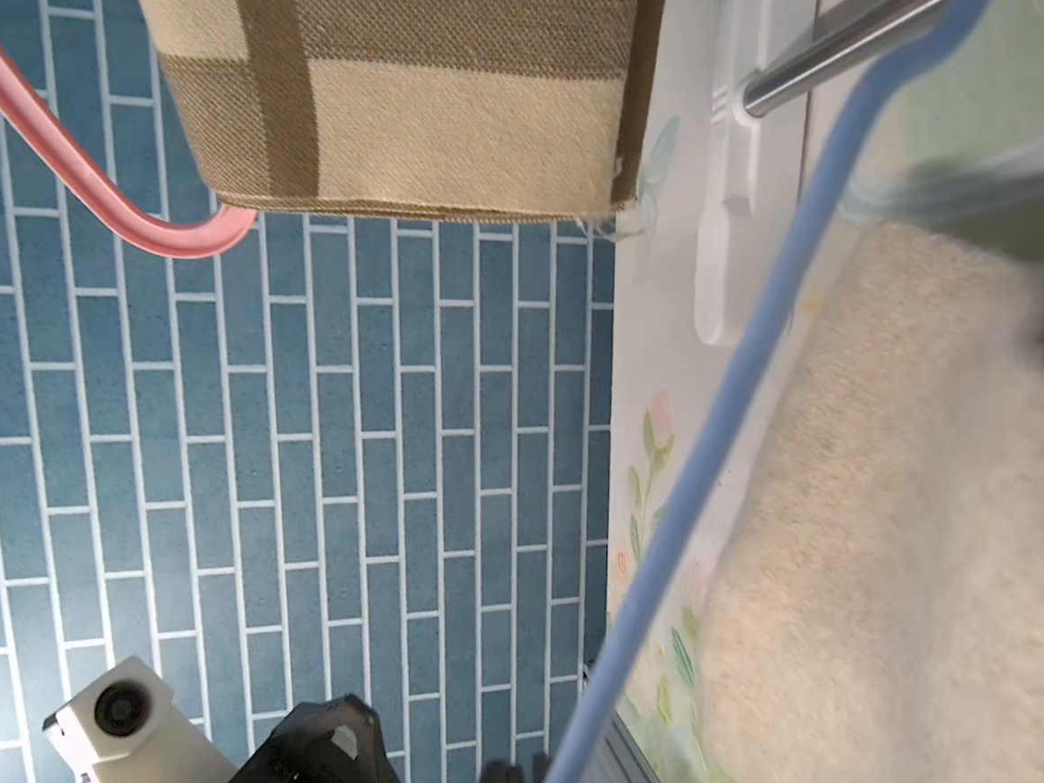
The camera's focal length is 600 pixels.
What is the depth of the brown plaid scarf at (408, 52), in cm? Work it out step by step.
Real span ≈ 21.1 cm
Opposite edges: (158, 52), (655, 52)
Apparent span = 655 - 158 = 497 px
Depth = focal length × real span / apparent span = 600 × 21.1 / 497 = 25.5 cm
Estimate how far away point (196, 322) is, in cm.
56.8
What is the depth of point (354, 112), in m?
0.27
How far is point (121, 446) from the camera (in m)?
0.57
